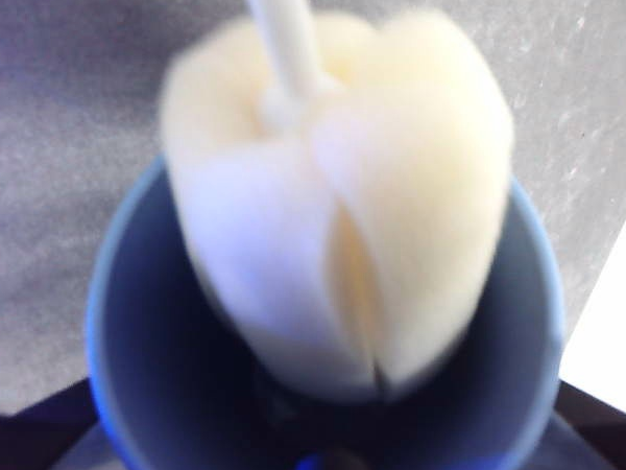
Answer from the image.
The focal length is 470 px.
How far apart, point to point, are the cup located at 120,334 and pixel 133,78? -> 9.2 centimeters
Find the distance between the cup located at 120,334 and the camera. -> 7.7 centimeters
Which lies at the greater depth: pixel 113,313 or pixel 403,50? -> pixel 403,50
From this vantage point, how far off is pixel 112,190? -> 15.3 centimeters
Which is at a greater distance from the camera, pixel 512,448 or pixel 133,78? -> pixel 133,78
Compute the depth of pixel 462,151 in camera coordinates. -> 9.1 centimeters
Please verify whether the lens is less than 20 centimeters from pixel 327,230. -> yes
